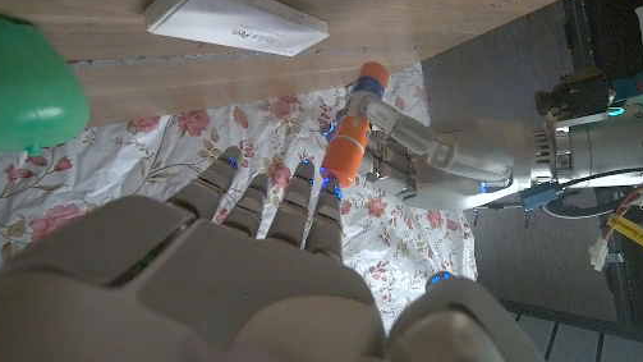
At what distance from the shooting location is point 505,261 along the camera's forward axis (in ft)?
6.595

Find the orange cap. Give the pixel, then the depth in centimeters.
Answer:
(347, 154), 20.1 centimeters

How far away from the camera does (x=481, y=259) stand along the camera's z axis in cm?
212.4

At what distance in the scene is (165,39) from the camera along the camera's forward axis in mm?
252

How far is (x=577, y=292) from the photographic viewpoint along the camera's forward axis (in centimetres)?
175.2

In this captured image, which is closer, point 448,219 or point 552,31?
point 448,219

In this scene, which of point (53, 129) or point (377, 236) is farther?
point (377, 236)

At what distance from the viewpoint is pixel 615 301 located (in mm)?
1631

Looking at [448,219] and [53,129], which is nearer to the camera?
[53,129]

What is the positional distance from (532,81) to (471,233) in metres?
0.953

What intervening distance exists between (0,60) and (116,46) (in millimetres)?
94

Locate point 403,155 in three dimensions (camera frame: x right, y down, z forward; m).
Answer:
(0.078, -0.023, 0.277)

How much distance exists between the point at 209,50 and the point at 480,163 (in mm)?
284

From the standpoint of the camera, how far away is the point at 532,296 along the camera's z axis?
1.945 metres

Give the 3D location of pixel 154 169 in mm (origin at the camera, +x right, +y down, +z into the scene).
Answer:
(-305, -20, 512)

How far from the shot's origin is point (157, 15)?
7.67 inches

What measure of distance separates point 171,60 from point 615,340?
94.28 inches

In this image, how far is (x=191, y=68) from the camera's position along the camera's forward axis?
0.343 m
